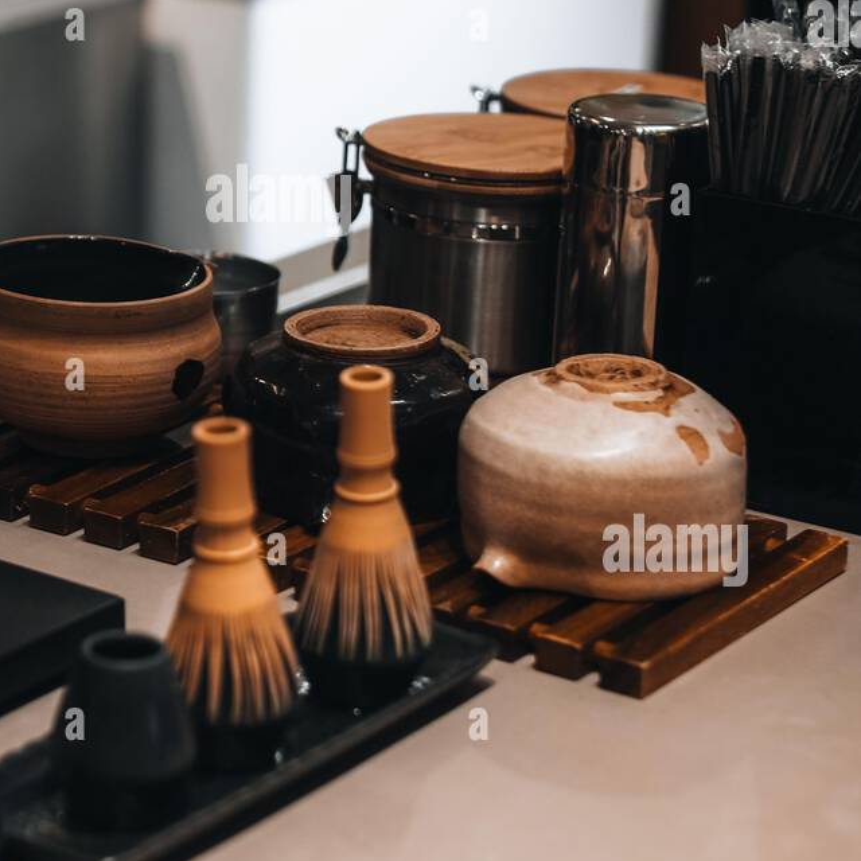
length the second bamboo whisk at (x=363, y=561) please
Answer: 0.4ft.
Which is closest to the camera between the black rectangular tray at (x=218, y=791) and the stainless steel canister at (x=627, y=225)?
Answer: The black rectangular tray.
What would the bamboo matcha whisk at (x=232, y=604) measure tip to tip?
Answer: 0.4ft.
